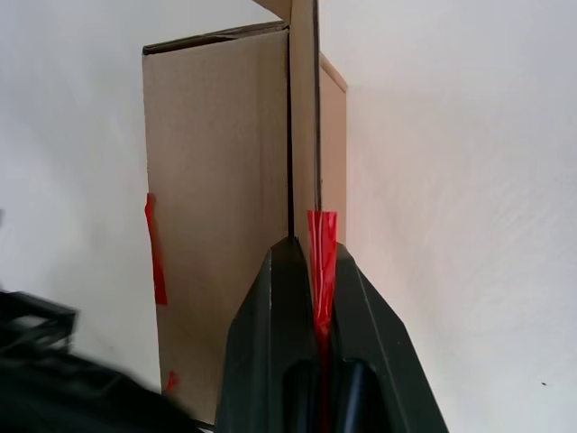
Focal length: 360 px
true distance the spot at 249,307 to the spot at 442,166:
14.5 cm.
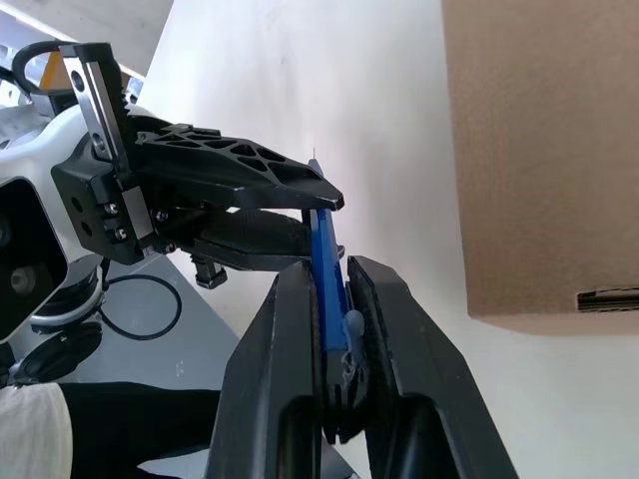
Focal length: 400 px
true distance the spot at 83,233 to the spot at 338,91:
21.8 cm.
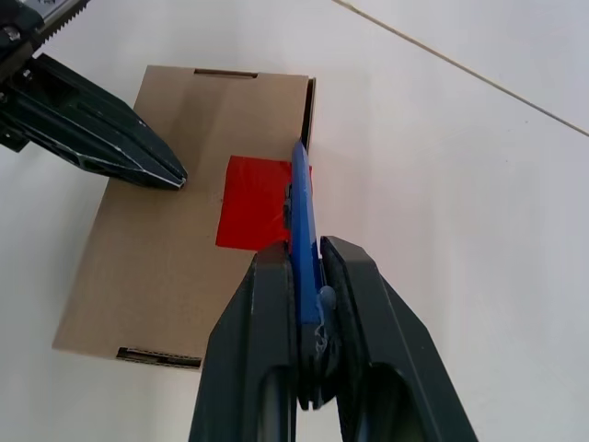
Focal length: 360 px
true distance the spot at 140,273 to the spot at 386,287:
9.7 cm.
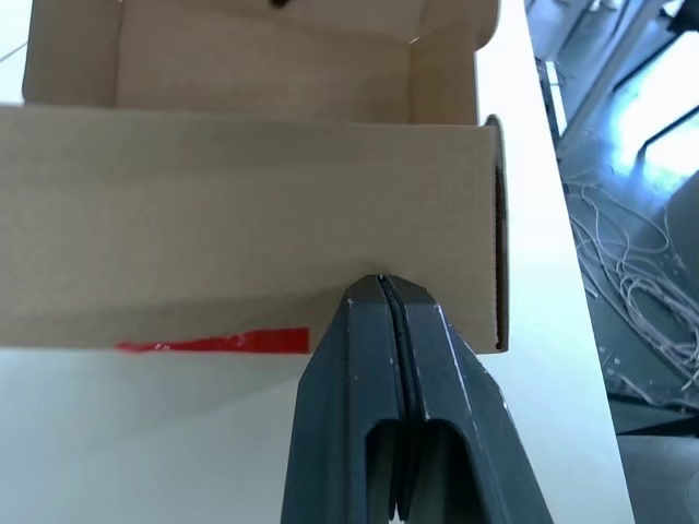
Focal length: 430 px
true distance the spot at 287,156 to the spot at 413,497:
7.3 cm.
